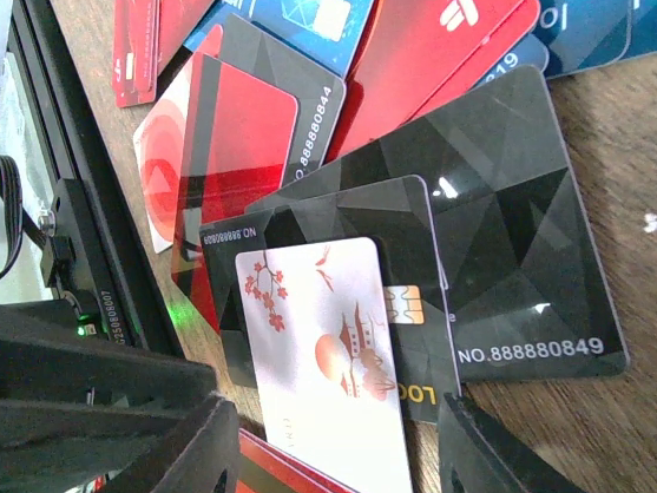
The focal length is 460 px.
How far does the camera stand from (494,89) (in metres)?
0.08

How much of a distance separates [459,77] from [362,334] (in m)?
0.06

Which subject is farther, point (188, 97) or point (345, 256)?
point (188, 97)

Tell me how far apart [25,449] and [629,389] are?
107 millimetres

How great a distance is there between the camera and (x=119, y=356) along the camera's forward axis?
11.8cm

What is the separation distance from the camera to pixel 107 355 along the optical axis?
0.384 feet

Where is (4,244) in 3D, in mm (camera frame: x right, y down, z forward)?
(-294, -2, 415)

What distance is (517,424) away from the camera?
0.285 feet

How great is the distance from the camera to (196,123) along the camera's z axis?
0.504 feet

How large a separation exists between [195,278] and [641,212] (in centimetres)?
13.8

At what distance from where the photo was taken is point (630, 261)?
0.239 ft

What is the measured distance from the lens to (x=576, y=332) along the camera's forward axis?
0.08 m

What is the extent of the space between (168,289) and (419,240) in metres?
0.13

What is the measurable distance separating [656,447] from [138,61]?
0.21 m

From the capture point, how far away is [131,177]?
212 mm

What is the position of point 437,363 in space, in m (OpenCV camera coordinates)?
(0.023, 0.025, 0.097)

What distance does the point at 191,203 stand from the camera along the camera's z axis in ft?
0.53

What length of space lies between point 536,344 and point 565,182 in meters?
0.03

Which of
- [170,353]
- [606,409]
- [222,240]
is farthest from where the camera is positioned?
[170,353]

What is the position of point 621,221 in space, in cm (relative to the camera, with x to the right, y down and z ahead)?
(4.7, -0.4, 7.4)

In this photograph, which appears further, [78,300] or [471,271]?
[78,300]

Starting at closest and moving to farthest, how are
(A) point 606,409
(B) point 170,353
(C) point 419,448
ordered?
(A) point 606,409, (C) point 419,448, (B) point 170,353

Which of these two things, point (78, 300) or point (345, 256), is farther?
point (78, 300)
